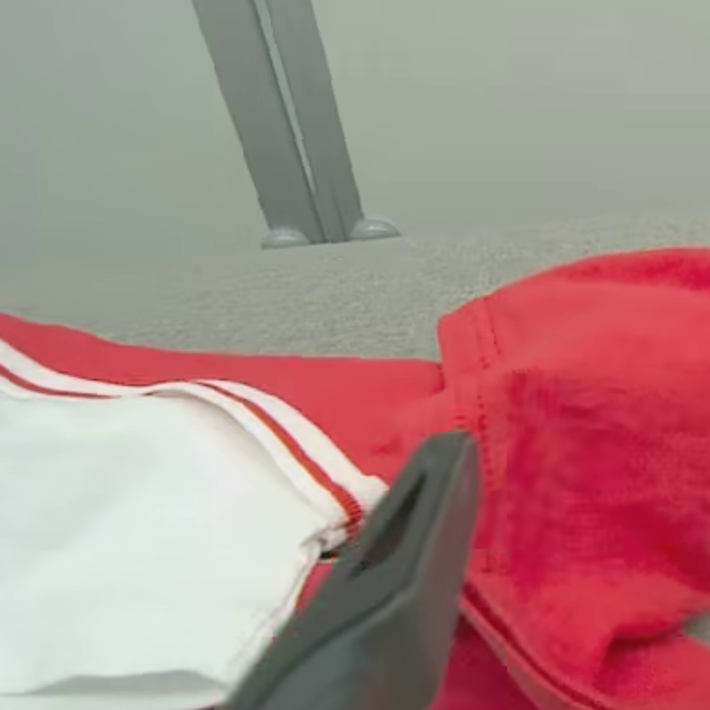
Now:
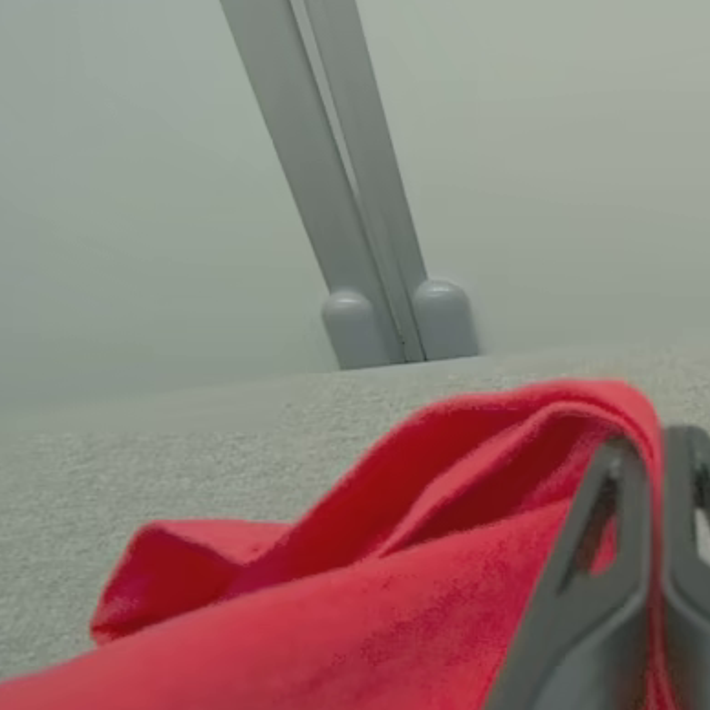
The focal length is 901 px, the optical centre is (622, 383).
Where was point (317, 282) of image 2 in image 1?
[257, 218]
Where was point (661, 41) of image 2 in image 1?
out of view
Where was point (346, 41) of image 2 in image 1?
out of view
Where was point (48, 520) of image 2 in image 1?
out of view
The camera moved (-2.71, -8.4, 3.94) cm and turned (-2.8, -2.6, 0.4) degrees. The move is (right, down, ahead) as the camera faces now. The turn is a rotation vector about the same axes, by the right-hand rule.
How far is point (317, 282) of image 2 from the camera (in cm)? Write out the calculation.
Match in image 1: (257, 218)
Lens distortion: small
Corrected for the turn = (257, 218) rotated by (2.8, 2.6, -0.4) degrees = (299, 178)
Parallax in y = 178 − 282 = -104 px
Pixels from centre = 178 − 383 = -205 px
Depth = (focal length × move down − pixels from centre × move ahead) ÷ parallax = (901 × (-8.4) − (-205) × 3.94) ÷ (-104) = (-7568.4 − (-807.7)) ÷ (-104) = -6760.7 ÷ (-104) = 65.0 cm
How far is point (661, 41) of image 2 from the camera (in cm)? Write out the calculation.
Match in image 1: out of view, so can't triangulate
Depth by eye ≈ 56.3 cm
